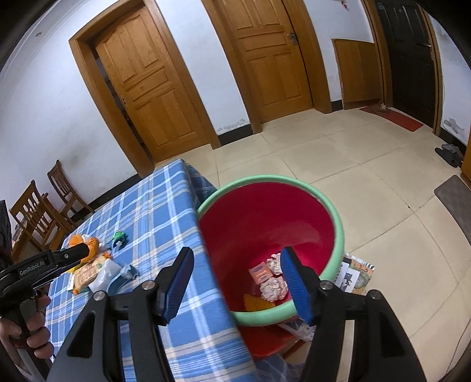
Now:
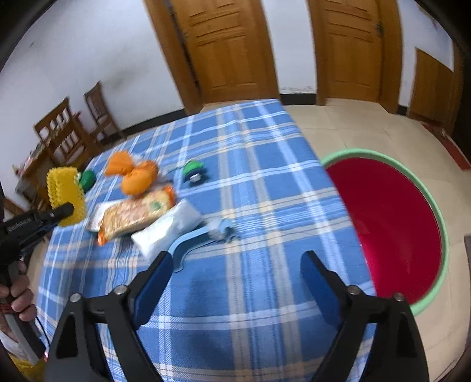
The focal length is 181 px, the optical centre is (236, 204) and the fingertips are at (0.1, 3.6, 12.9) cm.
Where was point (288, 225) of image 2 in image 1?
[163, 261]
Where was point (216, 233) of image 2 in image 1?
[124, 275]
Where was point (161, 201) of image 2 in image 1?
[102, 262]
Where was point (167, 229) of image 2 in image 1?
[102, 278]
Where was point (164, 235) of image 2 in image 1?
[102, 281]
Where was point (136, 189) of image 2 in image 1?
[87, 258]
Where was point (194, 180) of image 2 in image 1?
[119, 245]
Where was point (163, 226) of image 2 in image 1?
[100, 276]
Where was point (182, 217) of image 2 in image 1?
[109, 269]
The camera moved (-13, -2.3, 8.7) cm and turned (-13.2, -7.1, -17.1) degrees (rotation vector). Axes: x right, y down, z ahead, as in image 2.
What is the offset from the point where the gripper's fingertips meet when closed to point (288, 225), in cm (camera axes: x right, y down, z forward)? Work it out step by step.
Same point in image 1: (163, 261)
Lens distortion: too large to triangulate
Estimated depth ≈ 15.9 cm
Right of the camera ≈ 4.8 cm
Down from the camera ≈ 1.9 cm
Offset = (right, down, depth) − fingertips = (4.8, 1.9, 15.9) − (0.1, 3.6, 12.9) = (4.7, -1.7, 3.0) cm
Would closing now pinch that exact spot? no
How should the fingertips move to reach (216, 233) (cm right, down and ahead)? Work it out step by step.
Same point in image 1: (124, 275)
Lens distortion: too large to triangulate
Estimated depth ≈ 15.5 cm
Right of the camera = (x − centre x) × depth ÷ focal length = (216 − 236) × 15.5 ÷ 181 = -1.7 cm
Down from the camera = (y − centre y) × depth ÷ focal length = (233 − 204) × 15.5 ÷ 181 = 2.5 cm
Offset = (right, down, depth) − fingertips = (-1.7, 2.5, 15.5) − (0.1, 3.6, 12.9) = (-1.8, -1.1, 2.6) cm
Would closing now pinch that exact spot? no
